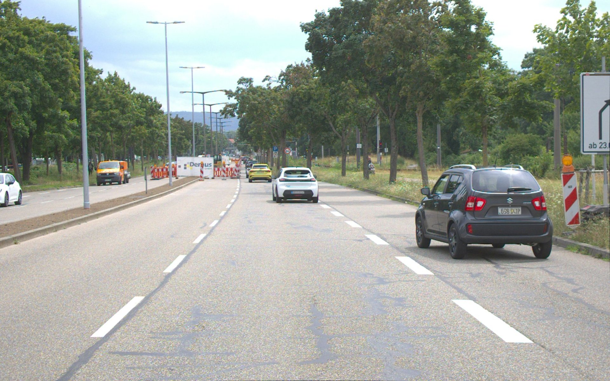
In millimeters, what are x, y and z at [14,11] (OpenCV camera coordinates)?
(-20481, -12365, 77289)

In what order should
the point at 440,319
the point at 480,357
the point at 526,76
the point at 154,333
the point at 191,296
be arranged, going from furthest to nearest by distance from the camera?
the point at 526,76 > the point at 191,296 > the point at 440,319 > the point at 154,333 > the point at 480,357

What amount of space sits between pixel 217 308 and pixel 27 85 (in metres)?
60.4

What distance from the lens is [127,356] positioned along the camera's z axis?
8925mm

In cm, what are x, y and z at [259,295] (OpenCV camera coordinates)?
(-52, 130, 1310)

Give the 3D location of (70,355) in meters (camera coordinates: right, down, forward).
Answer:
(-1.93, 1.39, 9.04)

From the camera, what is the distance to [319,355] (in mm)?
9008

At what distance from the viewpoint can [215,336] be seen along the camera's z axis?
1000 cm

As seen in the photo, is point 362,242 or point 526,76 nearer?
point 362,242

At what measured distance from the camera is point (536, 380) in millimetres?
8084

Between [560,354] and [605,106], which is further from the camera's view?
[605,106]

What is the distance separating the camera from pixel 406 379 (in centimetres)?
800

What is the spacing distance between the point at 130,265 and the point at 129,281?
2.27m

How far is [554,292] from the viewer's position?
44.8ft

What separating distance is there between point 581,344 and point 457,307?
2552 millimetres

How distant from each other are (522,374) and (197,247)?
41.4ft

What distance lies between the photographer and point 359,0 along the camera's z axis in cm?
5913

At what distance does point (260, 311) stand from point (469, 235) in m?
7.00

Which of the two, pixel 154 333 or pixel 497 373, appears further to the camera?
pixel 154 333

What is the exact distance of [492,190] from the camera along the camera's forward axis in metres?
17.4

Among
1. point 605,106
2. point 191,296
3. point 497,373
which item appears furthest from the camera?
point 605,106

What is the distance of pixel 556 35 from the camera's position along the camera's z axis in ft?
81.5

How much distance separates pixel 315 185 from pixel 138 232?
1905cm
